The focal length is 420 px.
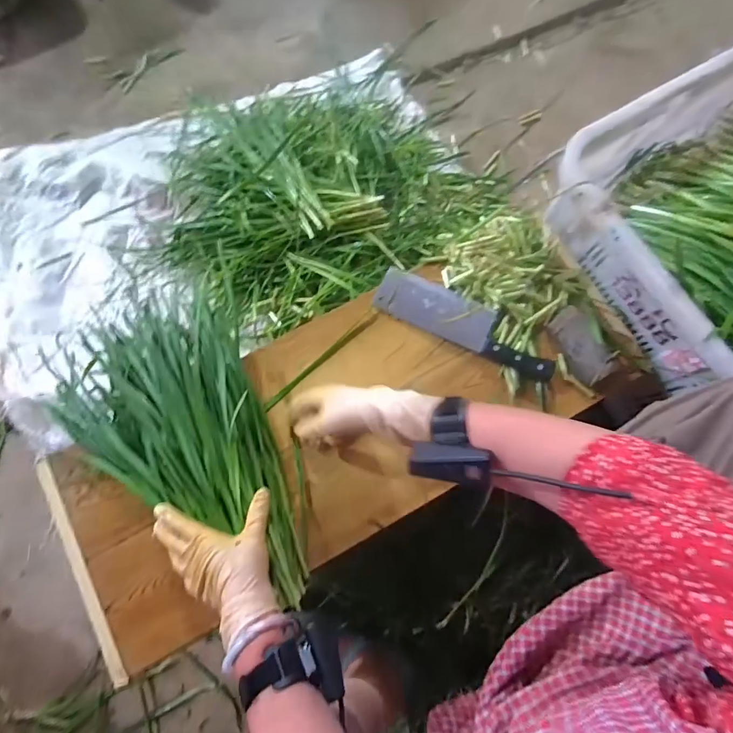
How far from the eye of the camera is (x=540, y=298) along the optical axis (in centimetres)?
64.4

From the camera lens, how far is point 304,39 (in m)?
1.22

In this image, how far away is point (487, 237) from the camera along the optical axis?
645 mm

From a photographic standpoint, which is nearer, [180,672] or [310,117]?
[180,672]

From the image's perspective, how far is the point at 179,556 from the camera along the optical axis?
0.49 meters

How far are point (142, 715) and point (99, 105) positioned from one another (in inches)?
54.02

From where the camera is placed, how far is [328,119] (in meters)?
0.99

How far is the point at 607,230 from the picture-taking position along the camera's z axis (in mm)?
570

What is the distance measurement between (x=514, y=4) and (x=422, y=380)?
1295mm

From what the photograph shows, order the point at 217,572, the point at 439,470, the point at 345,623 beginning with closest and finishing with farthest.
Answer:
the point at 439,470
the point at 217,572
the point at 345,623

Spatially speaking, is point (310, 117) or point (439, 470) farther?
point (310, 117)

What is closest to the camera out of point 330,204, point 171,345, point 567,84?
point 171,345

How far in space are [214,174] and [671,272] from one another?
0.90 metres

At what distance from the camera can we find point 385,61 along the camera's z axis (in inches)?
45.07

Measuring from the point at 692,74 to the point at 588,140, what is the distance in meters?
0.23

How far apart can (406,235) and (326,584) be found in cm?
71.3

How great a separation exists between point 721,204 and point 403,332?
53.1cm

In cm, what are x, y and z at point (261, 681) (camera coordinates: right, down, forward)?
(-9.4, 28.2, 37.6)

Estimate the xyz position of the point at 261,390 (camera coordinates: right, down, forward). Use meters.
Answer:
(-0.149, 0.034, 0.598)

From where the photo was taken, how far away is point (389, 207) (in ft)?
3.14

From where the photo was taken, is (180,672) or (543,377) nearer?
(543,377)

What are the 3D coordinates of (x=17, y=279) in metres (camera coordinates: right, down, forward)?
(-0.763, -0.191, 0.917)

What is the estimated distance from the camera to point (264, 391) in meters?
0.60
